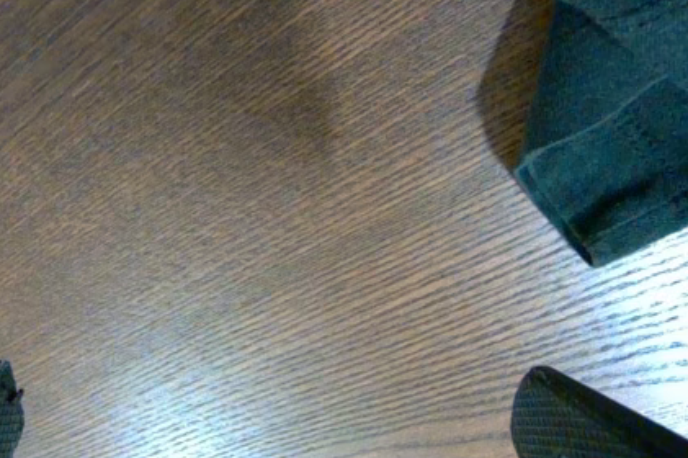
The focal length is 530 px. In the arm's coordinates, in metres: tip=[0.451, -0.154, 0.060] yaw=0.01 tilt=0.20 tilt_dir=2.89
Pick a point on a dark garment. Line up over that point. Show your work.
Dark garment: pixel (657, 148)
Spot straight below the gripper: (309, 235)
Offset right in the picture ≈ 0.081 m
Offset up in the picture ≈ 0.033 m
Picture right, in the arm's axes = (cos(yaw), sin(yaw)) = (cos(0.01), sin(0.01)) = (1.000, 0.010)
Picture up, in the arm's axes = (-sin(yaw), cos(yaw)) = (-0.010, 1.000)
Move = offset right · picture right + offset up · picture up = 0.081 · (1.000, 0.010) + 0.033 · (-0.010, 1.000) = (0.081, 0.034) m
New position = tip + move = (0.451, -0.154) + (0.081, 0.034) = (0.532, -0.120) m
Distance to move = √(0.081² + 0.034²) = 0.088 m
Already lined up (within 0.02 m)? 0.088 ≥ 0.02, so no
